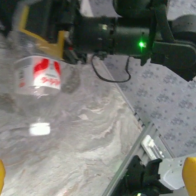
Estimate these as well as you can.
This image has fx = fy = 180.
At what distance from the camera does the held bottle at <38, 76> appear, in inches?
approximately 11 inches

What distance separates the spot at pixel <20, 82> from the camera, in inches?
approximately 10 inches

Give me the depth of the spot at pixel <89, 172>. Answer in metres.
approximately 0.49 metres

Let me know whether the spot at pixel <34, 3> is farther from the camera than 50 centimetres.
no

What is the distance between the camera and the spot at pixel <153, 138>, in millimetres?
approximately 762 millimetres

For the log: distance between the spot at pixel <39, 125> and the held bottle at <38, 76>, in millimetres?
approximately 209 millimetres

